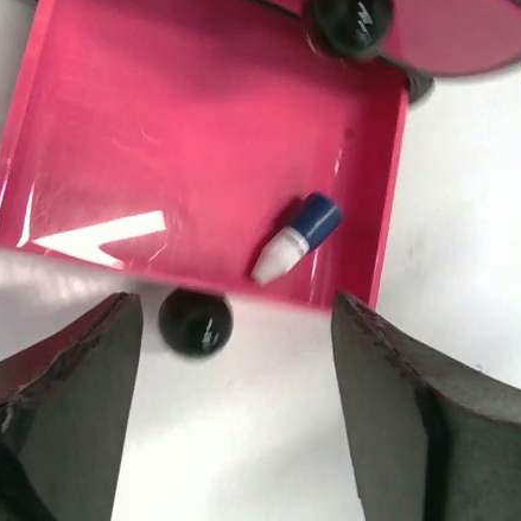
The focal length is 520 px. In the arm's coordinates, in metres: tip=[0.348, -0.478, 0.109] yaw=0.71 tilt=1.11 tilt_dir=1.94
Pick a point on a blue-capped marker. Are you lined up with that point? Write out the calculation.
Blue-capped marker: at (316, 221)
Going straight down, the gripper lands at: (128, 305)
Offset right in the image ≈ 0.083 m
Offset up in the image ≈ 0.040 m
Image right, in the arm's axes = (cos(yaw), sin(yaw)) = (cos(0.71), sin(0.71)) = (0.758, 0.652)
Image up, in the arm's axes = (-sin(yaw), cos(yaw)) = (-0.652, 0.758)
Move = offset right × image right + offset up × image up = 0.083 × (0.758, 0.652) + 0.040 × (-0.652, 0.758) = (0.037, 0.084) m
Target = tip + move = (0.348, -0.478) + (0.037, 0.084) = (0.385, -0.394) m
Distance to move = √(0.037² + 0.084²) = 0.092 m
Lined up (within 0.02 m)? 0.092 ≥ 0.02, so no
